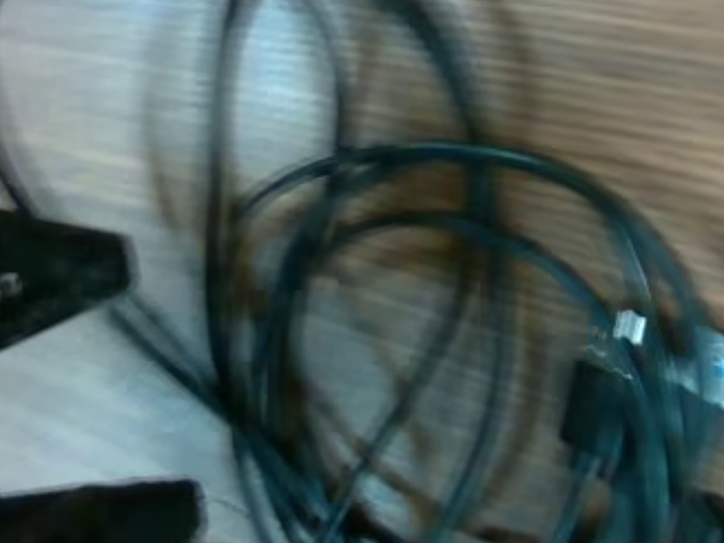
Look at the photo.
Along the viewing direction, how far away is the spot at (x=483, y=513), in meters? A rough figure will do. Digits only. 0.17
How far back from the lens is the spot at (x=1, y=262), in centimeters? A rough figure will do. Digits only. 15
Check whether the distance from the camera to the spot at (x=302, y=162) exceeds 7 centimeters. Yes.
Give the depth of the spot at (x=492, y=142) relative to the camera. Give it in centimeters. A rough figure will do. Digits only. 15
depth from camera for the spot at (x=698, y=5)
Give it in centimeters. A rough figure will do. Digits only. 13
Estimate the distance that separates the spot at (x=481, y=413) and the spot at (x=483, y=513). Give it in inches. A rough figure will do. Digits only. 1
